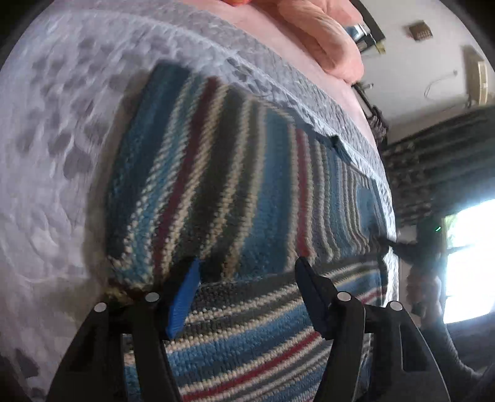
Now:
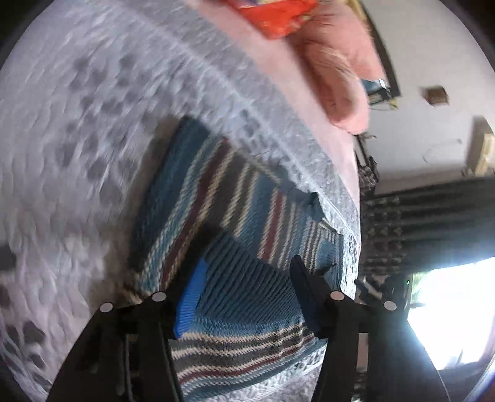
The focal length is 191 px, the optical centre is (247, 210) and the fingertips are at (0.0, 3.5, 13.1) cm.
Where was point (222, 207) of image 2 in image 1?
[227, 147]
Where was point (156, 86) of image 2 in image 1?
[121, 53]
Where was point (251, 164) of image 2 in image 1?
[253, 98]
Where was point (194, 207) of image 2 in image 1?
[187, 153]
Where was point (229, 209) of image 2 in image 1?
[237, 149]
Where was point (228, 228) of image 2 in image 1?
[242, 172]
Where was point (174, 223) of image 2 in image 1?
[160, 177]
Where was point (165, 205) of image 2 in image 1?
[143, 156]
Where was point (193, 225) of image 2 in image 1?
[189, 176]
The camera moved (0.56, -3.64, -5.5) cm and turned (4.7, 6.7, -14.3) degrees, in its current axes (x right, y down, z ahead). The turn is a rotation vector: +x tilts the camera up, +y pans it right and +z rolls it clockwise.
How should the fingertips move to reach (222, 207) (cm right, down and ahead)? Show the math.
Same point in image 1: (227, 147)
Lens distortion: small
With the camera's turn undone = (227, 147) rotated by (-4.7, -6.7, 14.3) degrees = (219, 157)
Shift in y = 157 - 207 = -50 px
Pixels from centre = 157 - 210 = -53 px
Depth = (focal length * move down - pixels from centre * move ahead) / shift = (191 * (-3.64) - (-53) * (-5.5)) / (-50) = (-695.24 - 291.5) / (-50) = -986.74 / (-50) = 19.7 cm
Right of the camera = (x - centre x) * depth / focal length = (222 - 247) * 19.7 / 191 = -2.6 cm
Down from the camera = (y - centre y) * depth / focal length = (207 - 210) * 19.7 / 191 = -0.3 cm
Offset = (right, down, depth) - fingertips = (-2.6, -0.3, 19.7) - (0.0, 3.5, 13.1) = (-2.6, -3.8, 6.6) cm
Between the fingers? no
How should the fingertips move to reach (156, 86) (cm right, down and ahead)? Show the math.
Same point in image 1: (121, 53)
Lens distortion: too large to triangulate
Depth ~ 16.1 cm
Right of the camera ~ -10.1 cm
Down from the camera ~ -13.8 cm
Offset = (right, down, depth) - fingertips = (-10.1, -13.8, 16.1) - (0.0, 3.5, 13.1) = (-10.1, -17.3, 3.0) cm
Between the fingers? no
